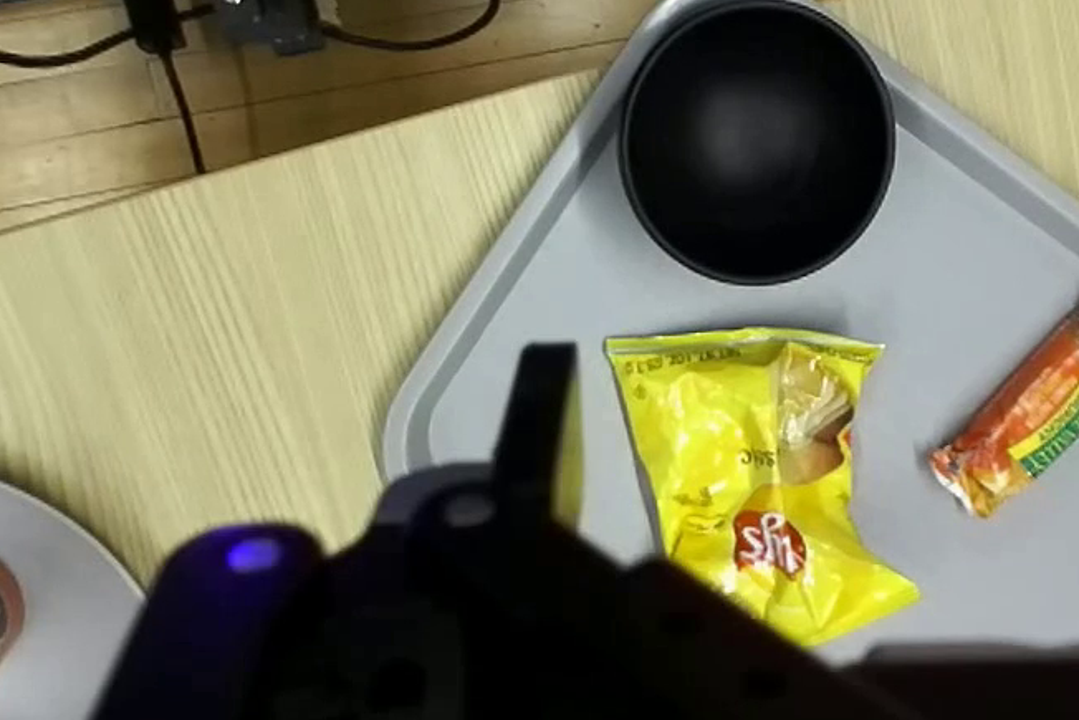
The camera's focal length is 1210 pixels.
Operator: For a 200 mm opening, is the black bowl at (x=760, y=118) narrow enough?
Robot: Yes.
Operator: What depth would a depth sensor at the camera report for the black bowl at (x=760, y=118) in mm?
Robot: 566
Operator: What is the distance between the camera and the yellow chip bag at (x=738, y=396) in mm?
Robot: 557
